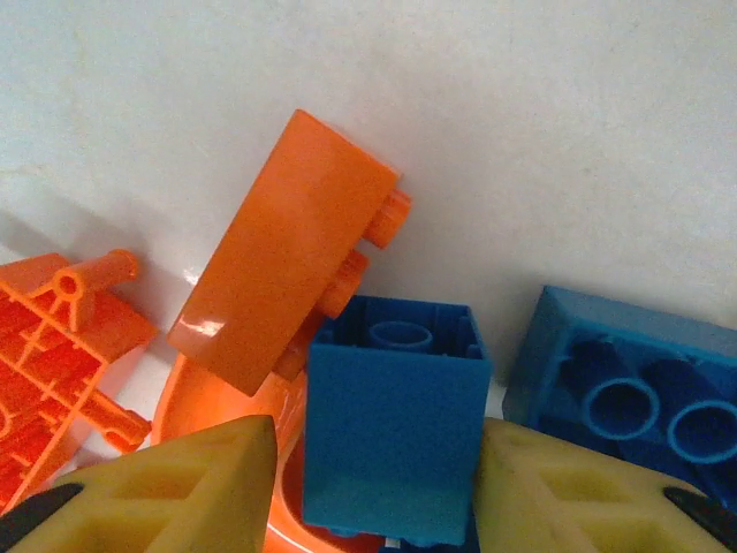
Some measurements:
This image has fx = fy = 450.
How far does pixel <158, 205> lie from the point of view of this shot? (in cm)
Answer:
10.9 centimeters or so.
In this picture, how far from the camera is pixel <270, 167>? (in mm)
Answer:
The camera is 73 millimeters from pixel <270, 167>.
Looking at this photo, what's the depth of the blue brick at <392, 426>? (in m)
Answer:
Maybe 0.080 meters.
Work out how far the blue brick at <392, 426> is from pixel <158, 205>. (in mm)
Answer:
That's roughly 76 millimeters.
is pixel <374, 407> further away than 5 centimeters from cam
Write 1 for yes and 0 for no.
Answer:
1
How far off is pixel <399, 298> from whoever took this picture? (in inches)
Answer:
It's about 4.2 inches away.
